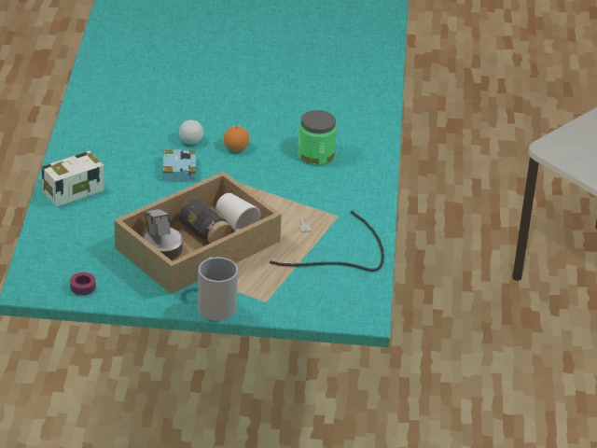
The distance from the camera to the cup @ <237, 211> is 4.07 metres.
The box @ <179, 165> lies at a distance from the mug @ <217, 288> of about 0.53 metres.
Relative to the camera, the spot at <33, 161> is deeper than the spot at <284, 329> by 1.97 metres.
